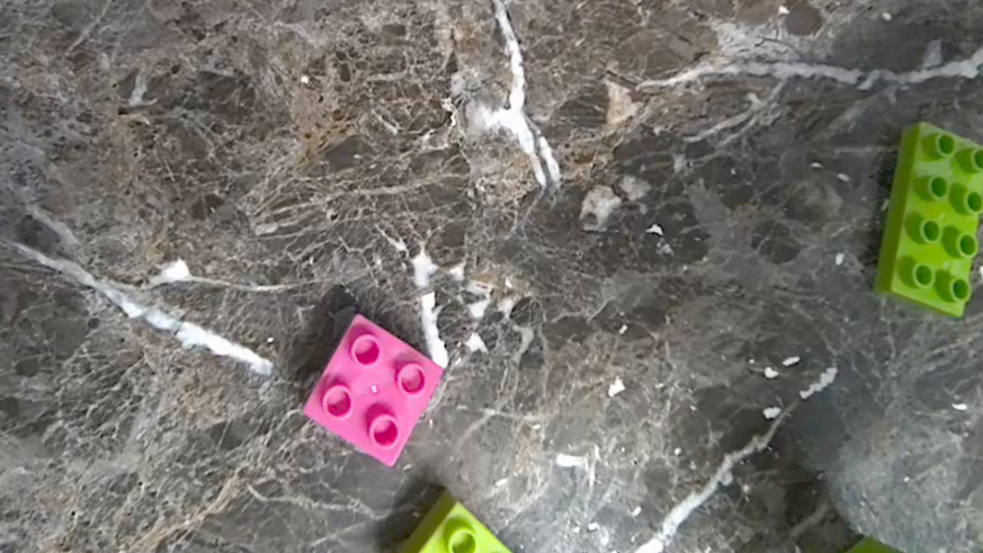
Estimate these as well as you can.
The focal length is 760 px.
Measured across, the small pink cube at (374, 392) comes to 1.2 in.
